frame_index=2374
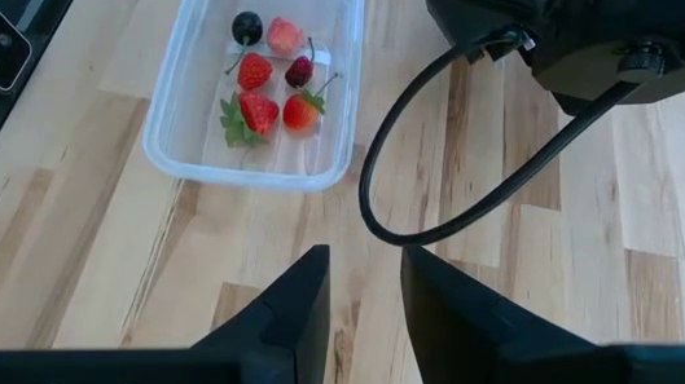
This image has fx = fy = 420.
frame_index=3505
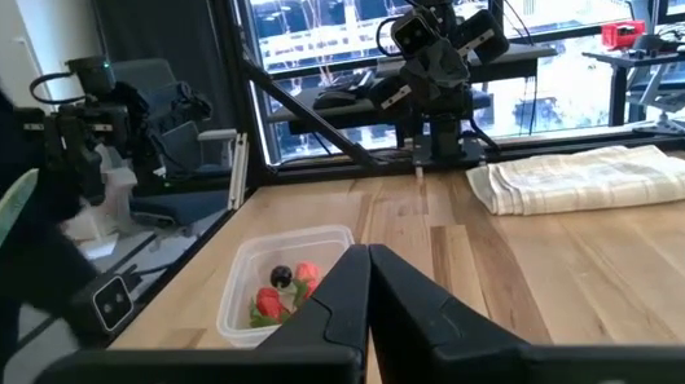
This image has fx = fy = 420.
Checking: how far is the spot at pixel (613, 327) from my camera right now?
34.0 centimeters
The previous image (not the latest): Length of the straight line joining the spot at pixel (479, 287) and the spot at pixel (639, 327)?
27.4 centimeters
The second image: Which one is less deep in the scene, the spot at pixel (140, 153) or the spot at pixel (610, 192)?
the spot at pixel (610, 192)
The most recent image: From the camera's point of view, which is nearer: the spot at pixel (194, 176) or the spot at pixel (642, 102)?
the spot at pixel (194, 176)
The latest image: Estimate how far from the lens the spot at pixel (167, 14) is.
322.1 centimeters
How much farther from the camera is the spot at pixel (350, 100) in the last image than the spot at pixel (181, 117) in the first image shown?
92.6 centimeters
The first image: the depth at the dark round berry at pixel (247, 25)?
31.5 centimeters
